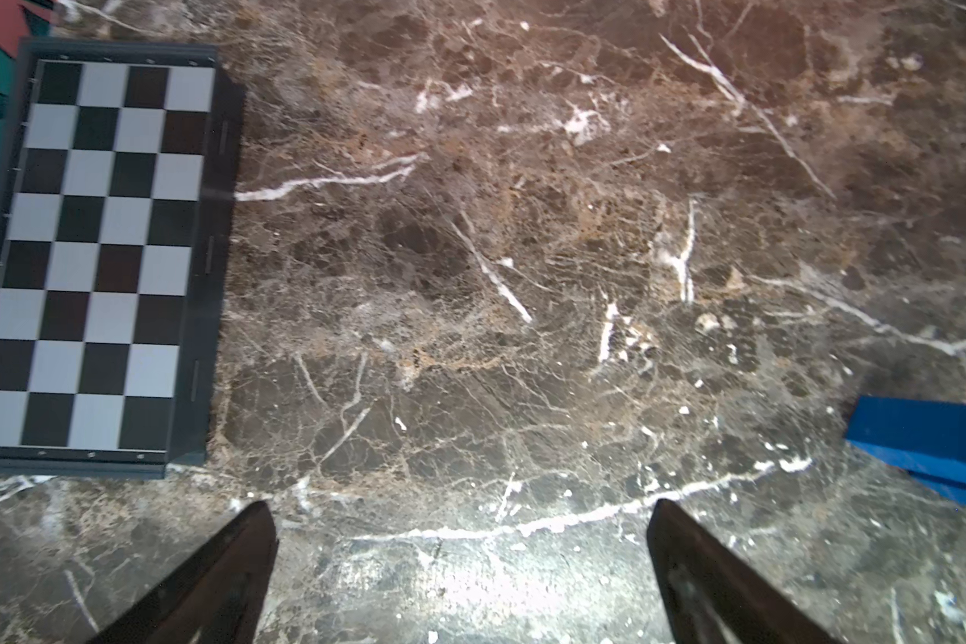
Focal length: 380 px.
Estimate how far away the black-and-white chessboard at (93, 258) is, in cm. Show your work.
Physical size ≈ 24.5 cm
Endpoints: (69, 473), (118, 44)
Size in the image = sqrt((118 - 69)^2 + (473 - 44)^2) = 432 px
Depth = focal length * physical size / size in the image = 380 * 24.5 / 432 = 21.6 cm
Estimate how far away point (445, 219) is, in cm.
27.2
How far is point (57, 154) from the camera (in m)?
0.235
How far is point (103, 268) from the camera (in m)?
0.226
